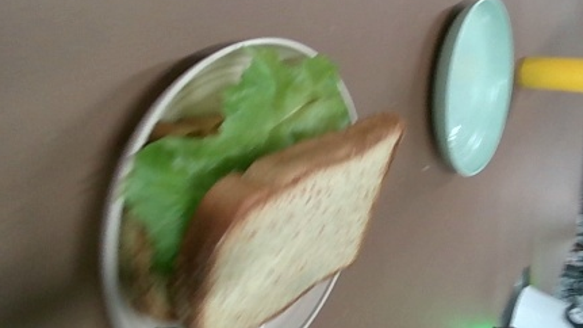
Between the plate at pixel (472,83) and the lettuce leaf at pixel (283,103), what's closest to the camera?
the lettuce leaf
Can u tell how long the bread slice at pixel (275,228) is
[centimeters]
14.7 cm
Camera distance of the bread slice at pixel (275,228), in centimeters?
25.4 cm
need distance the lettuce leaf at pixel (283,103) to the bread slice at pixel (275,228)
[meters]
0.074 m
